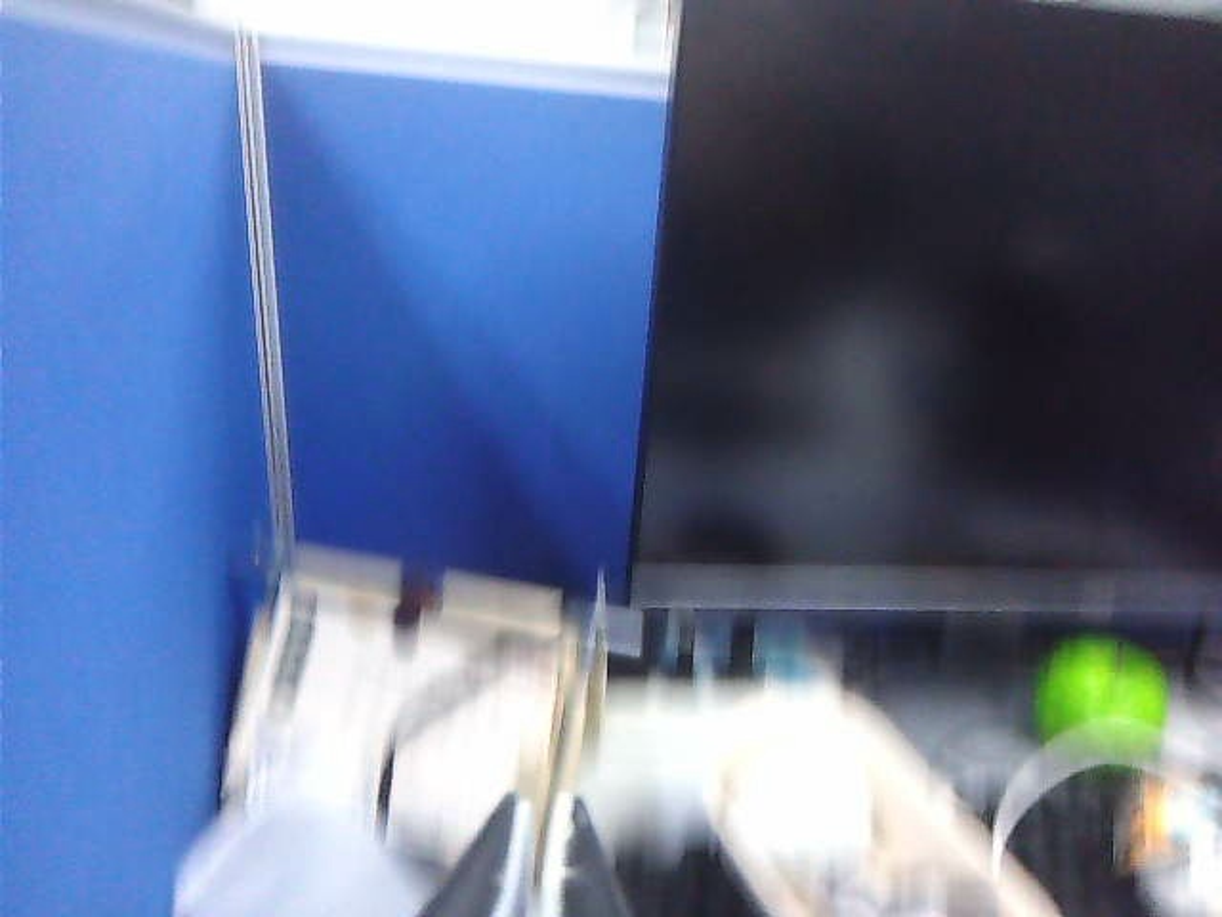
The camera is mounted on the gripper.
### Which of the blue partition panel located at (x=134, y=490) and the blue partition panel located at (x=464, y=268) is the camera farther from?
The blue partition panel located at (x=464, y=268).

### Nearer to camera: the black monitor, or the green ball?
The black monitor.

